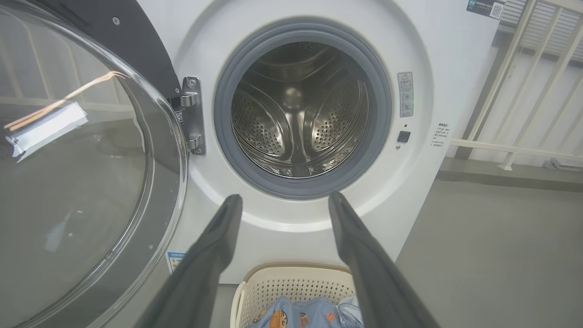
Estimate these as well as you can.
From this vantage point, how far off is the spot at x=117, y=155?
About 0.262 m.
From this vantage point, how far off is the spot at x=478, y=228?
About 1.015 m.
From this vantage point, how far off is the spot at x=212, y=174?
About 0.472 m.
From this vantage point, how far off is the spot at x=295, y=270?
About 0.558 m.
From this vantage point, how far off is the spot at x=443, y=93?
About 0.404 m.
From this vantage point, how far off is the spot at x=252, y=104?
About 0.439 m.
